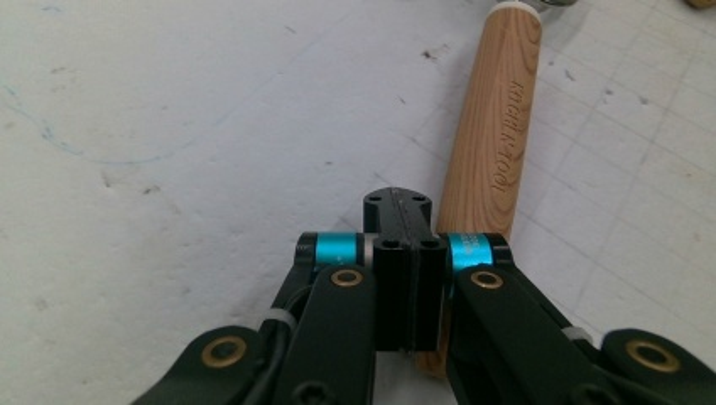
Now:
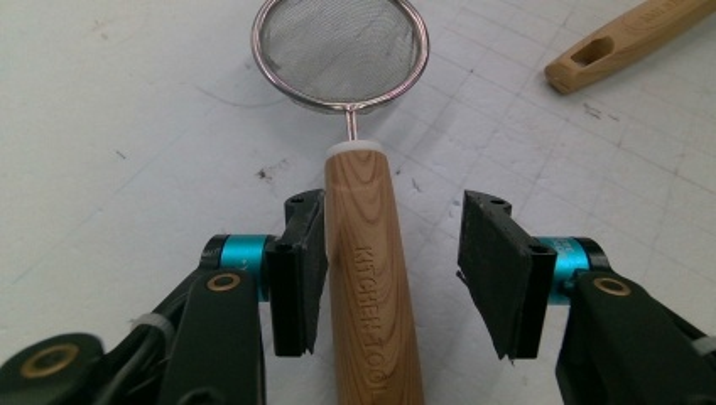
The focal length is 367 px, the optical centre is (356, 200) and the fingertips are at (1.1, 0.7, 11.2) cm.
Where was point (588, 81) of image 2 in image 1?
out of view
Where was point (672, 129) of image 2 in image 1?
out of view
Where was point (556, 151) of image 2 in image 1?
[697, 56]
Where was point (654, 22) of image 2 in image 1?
out of view
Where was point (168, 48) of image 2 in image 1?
out of view
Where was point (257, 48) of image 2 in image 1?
out of view
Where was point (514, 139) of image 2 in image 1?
[655, 44]
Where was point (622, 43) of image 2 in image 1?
out of view
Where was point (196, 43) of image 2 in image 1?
out of view
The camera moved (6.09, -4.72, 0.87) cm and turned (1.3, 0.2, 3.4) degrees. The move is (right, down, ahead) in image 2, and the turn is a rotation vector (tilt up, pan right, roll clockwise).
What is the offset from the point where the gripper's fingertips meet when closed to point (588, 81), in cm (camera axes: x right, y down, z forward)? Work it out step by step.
Same point in image 1: out of view, so can't triangulate
Depth ≈ 16.2 cm
Right of the camera ≈ 10.4 cm
Down from the camera ≈ -5.3 cm
From the fingertips = (right, down, depth) - fingertips = (10.4, -5.3, 16.2) - (1.1, 0.7, 11.2) = (9.3, -6.0, 5.0) cm
Between the fingers? no
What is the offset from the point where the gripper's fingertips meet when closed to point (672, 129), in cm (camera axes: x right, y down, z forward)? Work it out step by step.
Same point in image 1: out of view, so can't triangulate
Depth ≈ 16.0 cm
Right of the camera ≈ 14.0 cm
Down from the camera ≈ -3.2 cm
From the fingertips = (right, down, depth) - fingertips = (14.0, -3.2, 16.0) - (1.1, 0.7, 11.2) = (12.9, -3.9, 4.8) cm
Between the fingers? no
